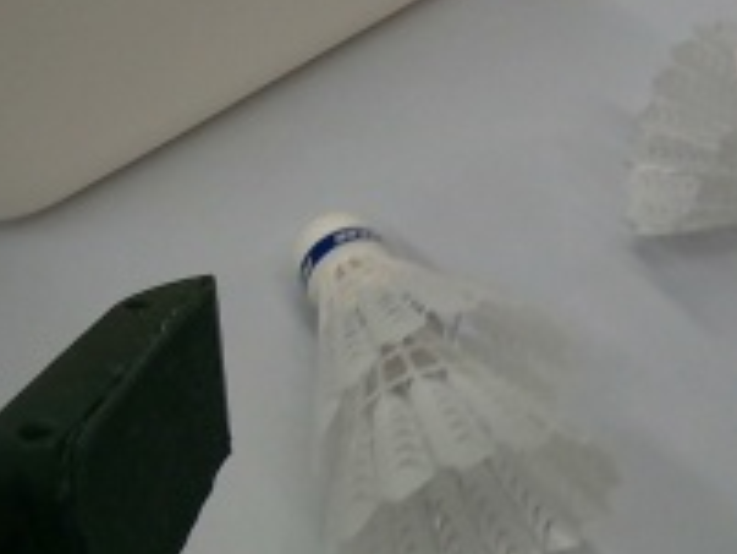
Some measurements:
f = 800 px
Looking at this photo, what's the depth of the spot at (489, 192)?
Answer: 25.0 centimetres
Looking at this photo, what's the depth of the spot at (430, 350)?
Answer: 17.3 centimetres
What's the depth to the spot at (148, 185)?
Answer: 26.1 centimetres
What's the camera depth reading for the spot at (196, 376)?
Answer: 9.2 centimetres
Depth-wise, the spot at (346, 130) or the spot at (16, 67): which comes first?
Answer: the spot at (16, 67)
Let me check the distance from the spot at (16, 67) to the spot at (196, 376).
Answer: 15.1 centimetres
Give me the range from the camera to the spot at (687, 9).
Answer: 29.2 centimetres
